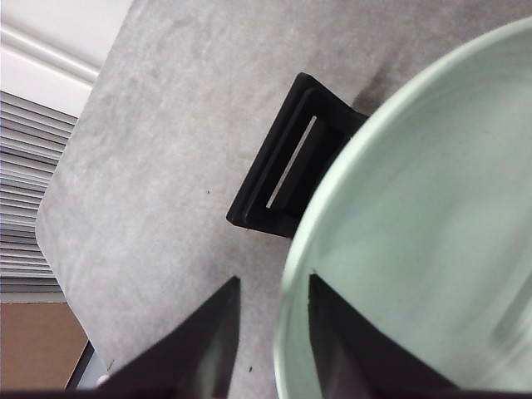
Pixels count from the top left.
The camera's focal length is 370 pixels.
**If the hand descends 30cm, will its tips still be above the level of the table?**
Nope.

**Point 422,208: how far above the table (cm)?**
11.8cm.

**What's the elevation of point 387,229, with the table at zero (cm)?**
12.7cm.

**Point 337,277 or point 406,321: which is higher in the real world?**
Point 337,277.

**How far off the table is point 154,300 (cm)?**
0.0cm.

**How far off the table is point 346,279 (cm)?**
13.7cm.

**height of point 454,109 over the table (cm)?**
14.1cm.

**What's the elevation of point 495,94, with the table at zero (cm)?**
13.0cm.

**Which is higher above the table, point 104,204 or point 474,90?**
Point 474,90.

